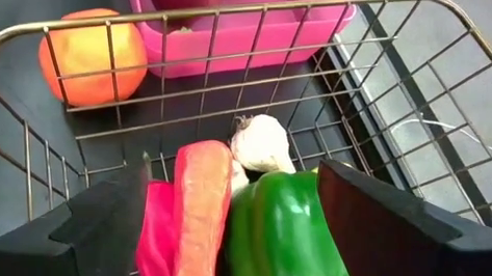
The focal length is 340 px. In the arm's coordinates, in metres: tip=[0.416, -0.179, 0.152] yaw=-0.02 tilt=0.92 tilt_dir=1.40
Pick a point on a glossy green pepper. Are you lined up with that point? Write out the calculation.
Glossy green pepper: at (279, 237)
Going straight down, the gripper lands at: (196, 239)
Offset right in the picture ≈ 0.044 m
Offset up in the picture ≈ 0.001 m
Picture right, in the arm's axes = (cos(yaw), sin(yaw)) = (cos(-0.02), sin(-0.02)) = (1.000, -0.020)
Picture up, in the arm's axes = (-sin(yaw), cos(yaw)) = (0.020, 1.000)
Move = offset right · picture right + offset up · picture up = 0.044 · (1.000, -0.020) + 0.001 · (0.020, 1.000) = (0.044, 0.000) m
Goal = tip + move = (0.416, -0.179) + (0.044, 0.000) = (0.460, -0.179) m
Distance to move = √(0.044² + 0.000²) = 0.044 m
Lined up (within 0.02 m)? 0.044 ≥ 0.02, so no
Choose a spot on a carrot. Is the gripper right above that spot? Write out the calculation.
Carrot: at (199, 226)
Going straight down, the gripper lands at: (196, 239)
Offset right in the picture ≈ 0.002 m
Offset up in the picture ≈ 0.007 m
Picture right, in the arm's axes = (cos(yaw), sin(yaw)) = (cos(-0.02), sin(-0.02)) = (1.000, -0.020)
Picture up, in the arm's axes = (-sin(yaw), cos(yaw)) = (0.020, 1.000)
Move = offset right · picture right + offset up · picture up = 0.002 · (1.000, -0.020) + 0.007 · (0.020, 1.000) = (0.002, 0.007) m
Goal = tip + move = (0.416, -0.179) + (0.002, 0.007) = (0.418, -0.172) m
Distance to move = √(0.002² + 0.007²) = 0.007 m
Lined up (within 0.02 m)? 0.007 < 0.02, so yes
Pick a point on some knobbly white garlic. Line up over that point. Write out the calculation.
Knobbly white garlic: at (261, 143)
Going straight down, the gripper lands at: (196, 239)
Offset right in the picture ≈ 0.049 m
Offset up in the picture ≈ 0.072 m
Picture right, in the arm's axes = (cos(yaw), sin(yaw)) = (cos(-0.02), sin(-0.02)) = (1.000, -0.020)
Picture up, in the arm's axes = (-sin(yaw), cos(yaw)) = (0.020, 1.000)
Move = offset right · picture right + offset up · picture up = 0.049 · (1.000, -0.020) + 0.072 · (0.020, 1.000) = (0.050, 0.071) m
Goal = tip + move = (0.416, -0.179) + (0.050, 0.071) = (0.466, -0.108) m
Distance to move = √(0.050² + 0.071²) = 0.087 m
Lined up before moving (within 0.02 m)? 0.087 ≥ 0.02, so no
